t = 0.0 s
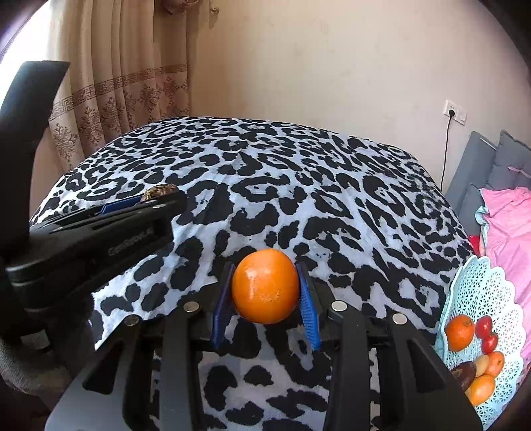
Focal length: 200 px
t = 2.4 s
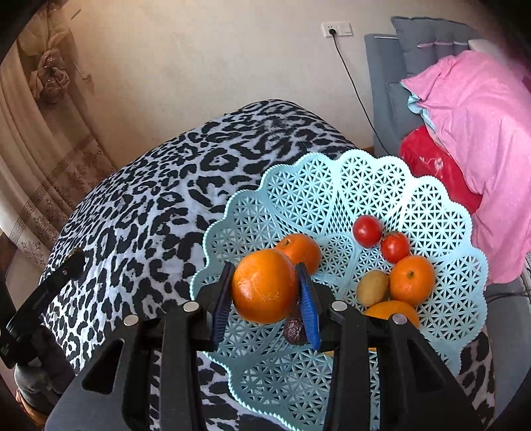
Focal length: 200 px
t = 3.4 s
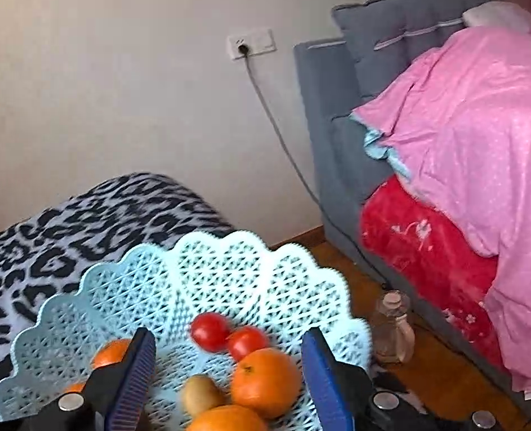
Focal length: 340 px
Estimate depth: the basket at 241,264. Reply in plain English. Roughly 244mm from the viewpoint.
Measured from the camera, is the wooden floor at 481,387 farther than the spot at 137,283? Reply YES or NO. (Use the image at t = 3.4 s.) YES.
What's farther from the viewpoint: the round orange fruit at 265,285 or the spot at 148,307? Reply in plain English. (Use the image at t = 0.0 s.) It would be the spot at 148,307.
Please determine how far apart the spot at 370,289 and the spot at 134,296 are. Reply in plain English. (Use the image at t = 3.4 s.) ~1139mm
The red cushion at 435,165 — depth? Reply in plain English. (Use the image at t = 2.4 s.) Estimated at 672mm.
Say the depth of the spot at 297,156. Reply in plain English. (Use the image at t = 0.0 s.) 331mm from the camera.
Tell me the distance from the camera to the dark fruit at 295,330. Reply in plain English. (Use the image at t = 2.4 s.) Its depth is about 114mm.
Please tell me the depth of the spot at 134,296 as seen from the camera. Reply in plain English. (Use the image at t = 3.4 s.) The spot at 134,296 sits about 243mm away.
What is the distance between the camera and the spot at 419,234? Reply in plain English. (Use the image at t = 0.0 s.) Roughly 218mm.
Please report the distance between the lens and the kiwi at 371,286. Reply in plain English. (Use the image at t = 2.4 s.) Around 124mm.
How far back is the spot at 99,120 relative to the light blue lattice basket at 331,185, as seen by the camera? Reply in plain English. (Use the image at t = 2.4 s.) Looks like 654mm.
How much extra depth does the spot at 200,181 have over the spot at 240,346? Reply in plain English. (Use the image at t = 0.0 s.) It's 125mm farther away.
